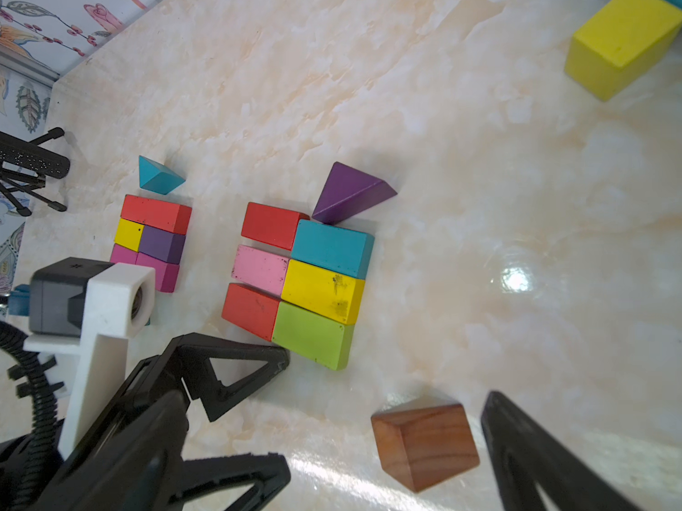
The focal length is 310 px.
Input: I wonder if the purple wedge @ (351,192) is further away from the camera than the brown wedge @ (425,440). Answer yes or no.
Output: yes
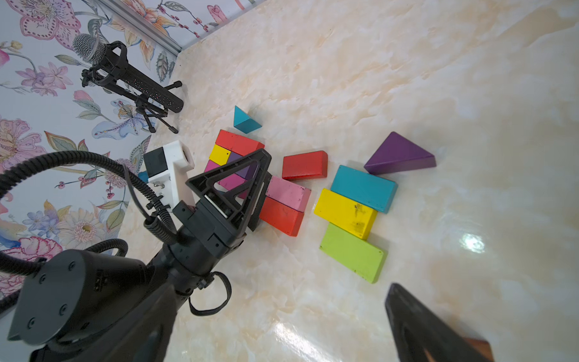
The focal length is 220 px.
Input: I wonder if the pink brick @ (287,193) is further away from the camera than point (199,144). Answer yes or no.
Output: no
